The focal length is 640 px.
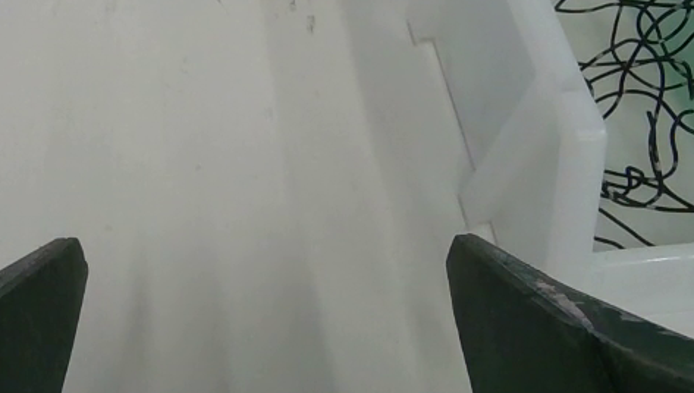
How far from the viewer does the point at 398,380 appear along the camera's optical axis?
210 mm

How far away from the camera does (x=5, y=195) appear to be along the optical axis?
0.718ft

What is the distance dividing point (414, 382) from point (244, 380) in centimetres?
5.5

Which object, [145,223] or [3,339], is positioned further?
[145,223]

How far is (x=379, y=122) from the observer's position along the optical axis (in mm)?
261

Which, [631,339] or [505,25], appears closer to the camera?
[631,339]

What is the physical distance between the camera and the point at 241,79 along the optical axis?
261mm

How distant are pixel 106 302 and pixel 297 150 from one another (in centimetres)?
9.1

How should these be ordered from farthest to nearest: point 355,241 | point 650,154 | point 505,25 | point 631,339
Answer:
point 650,154, point 355,241, point 505,25, point 631,339

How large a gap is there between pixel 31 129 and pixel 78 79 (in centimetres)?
2.9

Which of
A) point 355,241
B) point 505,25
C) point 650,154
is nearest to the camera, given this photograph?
point 505,25

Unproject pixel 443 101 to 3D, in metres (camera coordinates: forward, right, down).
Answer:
(0.270, 0.040, -0.040)

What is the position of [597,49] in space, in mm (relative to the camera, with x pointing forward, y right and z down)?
(291, 110, -65)

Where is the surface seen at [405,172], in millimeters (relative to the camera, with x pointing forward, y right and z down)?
(250, 22, -10)

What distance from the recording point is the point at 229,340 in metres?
0.208

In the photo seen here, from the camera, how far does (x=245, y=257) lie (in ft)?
0.730

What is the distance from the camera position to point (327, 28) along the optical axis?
0.927ft

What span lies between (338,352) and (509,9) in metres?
0.121

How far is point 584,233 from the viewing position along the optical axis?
183 millimetres

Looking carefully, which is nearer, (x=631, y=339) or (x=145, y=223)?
(x=631, y=339)

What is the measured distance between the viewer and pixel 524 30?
0.192 meters

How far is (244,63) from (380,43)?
0.202ft
